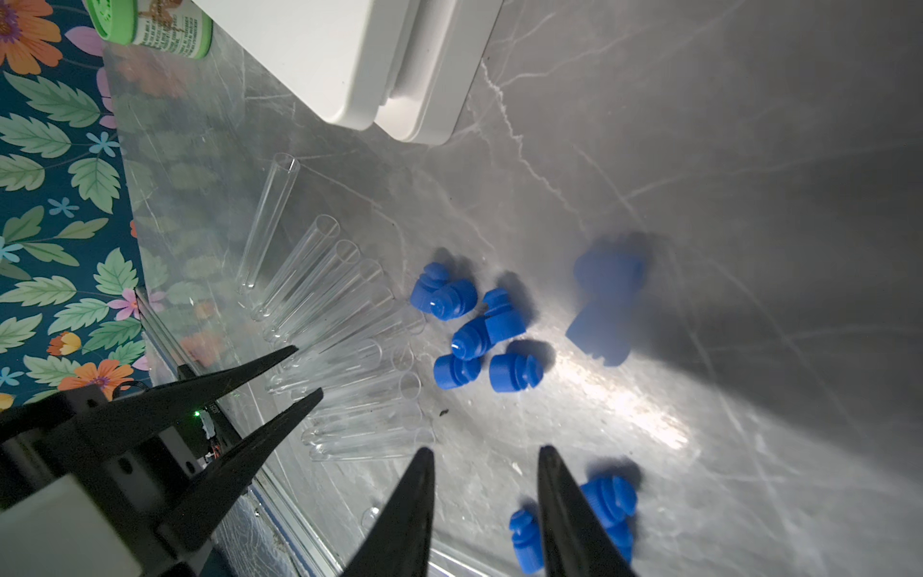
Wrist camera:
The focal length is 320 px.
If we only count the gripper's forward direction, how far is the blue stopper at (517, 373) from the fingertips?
Approx. 4cm
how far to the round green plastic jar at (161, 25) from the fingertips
Approx. 33cm
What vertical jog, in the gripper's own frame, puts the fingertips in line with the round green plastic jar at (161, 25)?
13cm up
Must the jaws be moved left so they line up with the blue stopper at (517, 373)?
No
